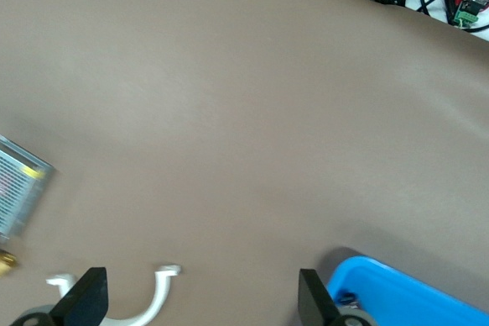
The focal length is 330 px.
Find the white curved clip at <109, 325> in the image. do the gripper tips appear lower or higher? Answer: Higher.
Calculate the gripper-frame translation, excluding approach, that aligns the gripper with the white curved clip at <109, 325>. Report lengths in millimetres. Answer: Left 166 mm and down 217 mm.
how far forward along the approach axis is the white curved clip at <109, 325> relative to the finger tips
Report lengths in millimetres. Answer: About 316 mm.
